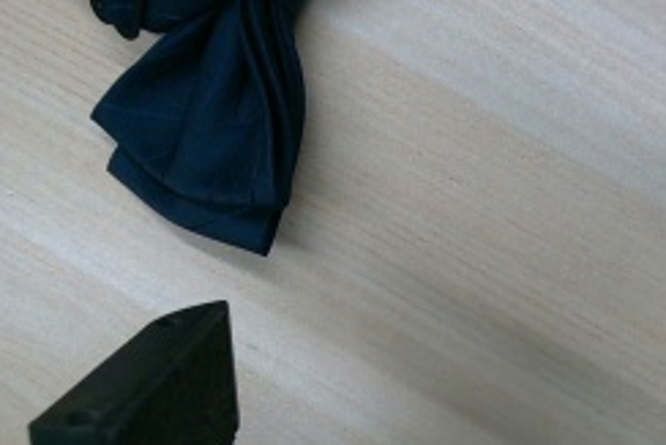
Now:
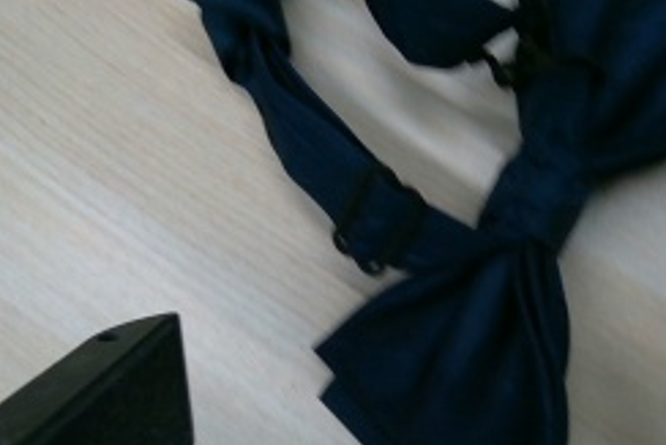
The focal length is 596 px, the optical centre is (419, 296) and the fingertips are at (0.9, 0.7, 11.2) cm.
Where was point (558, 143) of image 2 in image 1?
out of view
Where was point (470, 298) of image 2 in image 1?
[212, 53]
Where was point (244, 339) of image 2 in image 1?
[40, 129]
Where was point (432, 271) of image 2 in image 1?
[178, 26]
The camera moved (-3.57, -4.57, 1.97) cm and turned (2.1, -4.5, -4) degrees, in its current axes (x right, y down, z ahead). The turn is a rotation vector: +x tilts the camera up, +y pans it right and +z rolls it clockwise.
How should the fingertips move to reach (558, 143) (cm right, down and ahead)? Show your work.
Match in image 1: out of view, so can't triangulate
Depth ≈ 11.8 cm
Right of the camera = (x − centre x) × depth / focal length = (558 − 419) × 11.8 / 596 = 2.8 cm
Down from the camera = (y − centre y) × depth / focal length = (143 − 296) × 11.8 / 596 = -3.0 cm
From the fingertips = (right, down, depth) − fingertips = (2.8, -3.0, 11.8) − (0.9, 0.7, 11.2) = (1.9, -3.7, 0.6) cm
Would the fingertips close on that exact spot? no
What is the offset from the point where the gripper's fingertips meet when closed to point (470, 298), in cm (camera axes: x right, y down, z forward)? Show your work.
Match in image 1: (212, 53)
Lens distortion: small
Corrected for the turn = (212, 53) rotated by (-2.1, 4.5, 4) degrees = (282, 72)
Parallax in y = 72 − 298 = -226 px
Pixels from centre = 72 − 296 = -224 px
Depth = (focal length × move down − pixels from centre × move ahead) / parallax = (596 × (-4.57) − (-224) × 1.97) / (-226) = (-2723.72 − (-441.28)) / (-226) = -2282.44 / (-226) = 10.1 cm
Right of the camera = (x − centre x) × depth / focal length = (470 − 419) × 10.1 / 596 = 0.9 cm
Down from the camera = (y − centre y) × depth / focal length = (298 − 296) × 10.1 / 596 = 0.0 cm
From the fingertips = (right, down, depth) − fingertips = (0.9, 0.0, 10.1) − (0.9, 0.7, 11.2) = (0.0, -0.7, -1.1) cm
Would the fingertips close on that exact spot? yes
